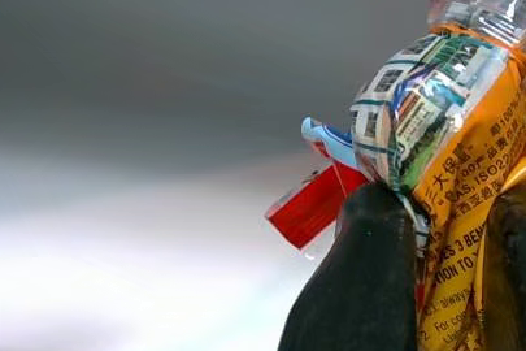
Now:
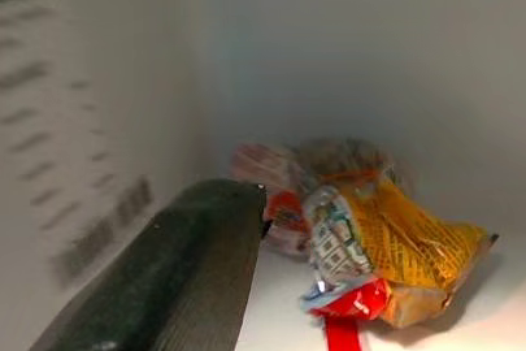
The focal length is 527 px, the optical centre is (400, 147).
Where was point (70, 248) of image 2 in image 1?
out of view
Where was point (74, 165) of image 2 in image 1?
out of view
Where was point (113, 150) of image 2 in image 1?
out of view
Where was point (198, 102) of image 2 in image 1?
out of view
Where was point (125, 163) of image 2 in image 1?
out of view
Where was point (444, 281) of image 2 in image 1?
moved
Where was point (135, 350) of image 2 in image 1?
on the gripper
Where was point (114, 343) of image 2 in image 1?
on the gripper
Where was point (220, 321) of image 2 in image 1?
on the gripper
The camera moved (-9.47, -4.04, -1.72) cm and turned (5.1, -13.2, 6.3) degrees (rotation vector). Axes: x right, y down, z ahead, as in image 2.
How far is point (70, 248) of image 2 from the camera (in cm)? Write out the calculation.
In image 1: out of view, so can't triangulate
Estimated depth ≈ 19.3 cm
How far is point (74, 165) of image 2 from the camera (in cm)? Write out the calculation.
In image 1: out of view, so can't triangulate
Estimated depth ≈ 19.2 cm
